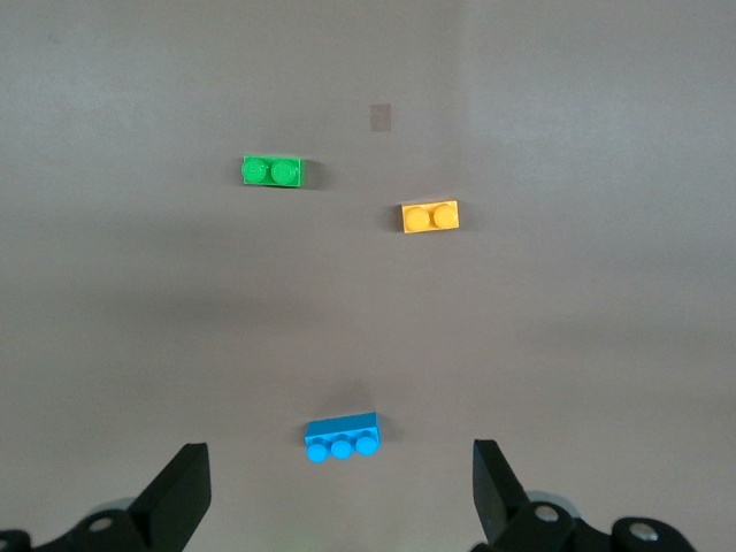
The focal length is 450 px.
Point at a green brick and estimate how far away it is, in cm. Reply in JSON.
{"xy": [261, 171], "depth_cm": 47.8}
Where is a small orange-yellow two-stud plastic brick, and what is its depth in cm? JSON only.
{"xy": [422, 217], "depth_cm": 49.6}
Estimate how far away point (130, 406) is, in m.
0.604
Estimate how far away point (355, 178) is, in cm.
53.1
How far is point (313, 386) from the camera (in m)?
0.596
